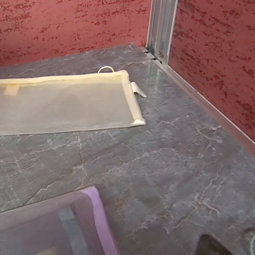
**Question:** Work out how far the cream pouch at pixel x=51, y=105 is from the camera's viewpoint.
**Answer:** 33.1 centimeters

**Question:** How much farther from the camera is the spot at x=63, y=16 than the spot at x=52, y=187?
**Answer:** 18.3 centimeters

**Question:** Which has the larger distance to the camera, the spot at x=1, y=209 or the spot at x=95, y=128?
**Answer:** the spot at x=95, y=128

